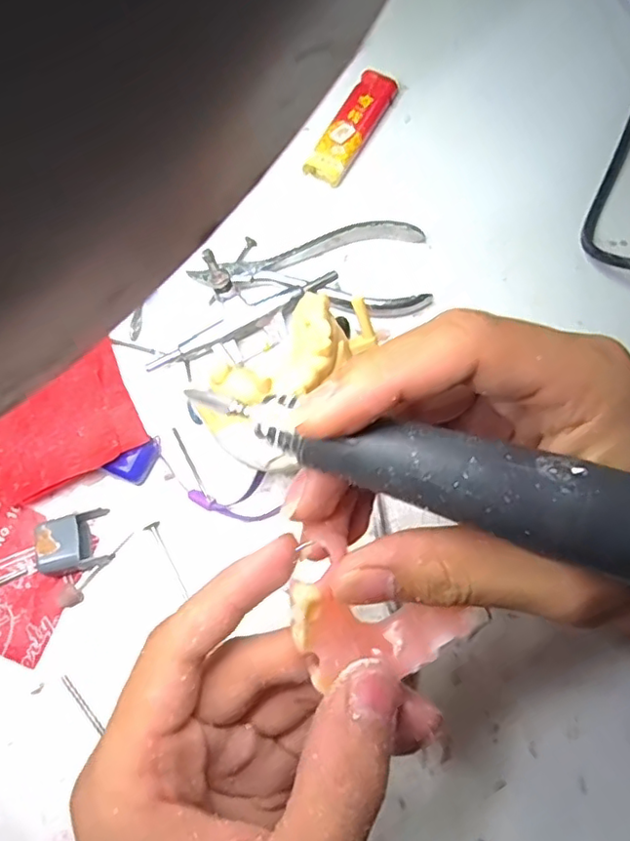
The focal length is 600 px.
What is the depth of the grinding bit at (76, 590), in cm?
26.2
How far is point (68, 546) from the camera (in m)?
0.252
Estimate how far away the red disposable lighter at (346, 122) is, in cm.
34.0
